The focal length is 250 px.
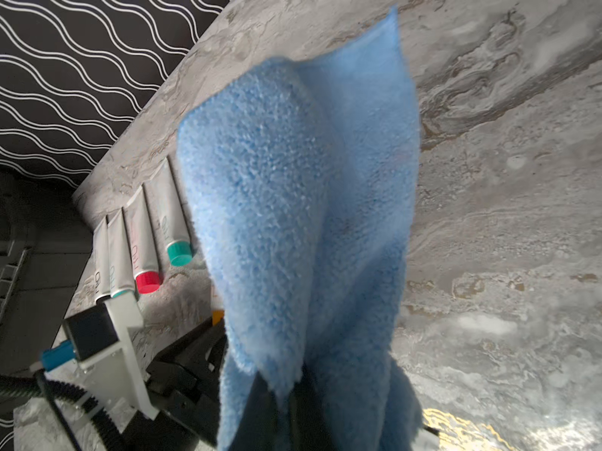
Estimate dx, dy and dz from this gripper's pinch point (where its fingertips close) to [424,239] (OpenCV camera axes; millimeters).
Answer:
(108, -39, 123)

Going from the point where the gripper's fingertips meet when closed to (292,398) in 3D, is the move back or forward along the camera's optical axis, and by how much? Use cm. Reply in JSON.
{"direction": "back", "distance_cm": 2.3}

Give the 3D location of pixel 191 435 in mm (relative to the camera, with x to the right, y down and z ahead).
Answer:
(-95, 168, 213)

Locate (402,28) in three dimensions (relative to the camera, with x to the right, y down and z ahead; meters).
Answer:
(0.097, -0.176, 0.245)

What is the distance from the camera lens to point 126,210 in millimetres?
419

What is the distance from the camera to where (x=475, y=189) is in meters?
0.207

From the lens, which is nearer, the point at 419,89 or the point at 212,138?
the point at 212,138

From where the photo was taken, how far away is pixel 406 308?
219 millimetres

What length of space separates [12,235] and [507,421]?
0.605 meters

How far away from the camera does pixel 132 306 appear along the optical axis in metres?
0.211

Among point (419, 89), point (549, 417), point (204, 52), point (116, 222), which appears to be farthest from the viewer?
point (116, 222)

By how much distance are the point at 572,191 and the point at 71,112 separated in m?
0.647

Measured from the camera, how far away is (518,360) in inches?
7.33

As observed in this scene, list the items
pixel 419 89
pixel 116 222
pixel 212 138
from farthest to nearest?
pixel 116 222
pixel 419 89
pixel 212 138

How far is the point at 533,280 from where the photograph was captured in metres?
0.187

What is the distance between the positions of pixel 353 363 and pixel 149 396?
0.698 feet

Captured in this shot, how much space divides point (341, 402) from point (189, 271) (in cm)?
30.6

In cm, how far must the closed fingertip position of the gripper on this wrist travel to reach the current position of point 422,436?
18.1

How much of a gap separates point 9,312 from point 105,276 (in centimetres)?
17.6

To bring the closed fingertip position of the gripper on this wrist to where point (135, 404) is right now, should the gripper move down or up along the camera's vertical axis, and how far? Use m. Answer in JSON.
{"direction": "down", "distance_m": 0.089}

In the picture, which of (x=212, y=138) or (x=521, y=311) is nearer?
(x=212, y=138)

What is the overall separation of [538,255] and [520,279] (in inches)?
0.75

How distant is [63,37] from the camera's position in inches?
12.89

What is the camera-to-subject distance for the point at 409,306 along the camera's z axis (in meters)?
0.218

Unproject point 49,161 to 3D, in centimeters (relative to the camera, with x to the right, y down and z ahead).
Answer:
(-49.5, -11.8, 46.4)

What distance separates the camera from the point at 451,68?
223mm

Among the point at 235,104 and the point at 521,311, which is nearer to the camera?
the point at 235,104
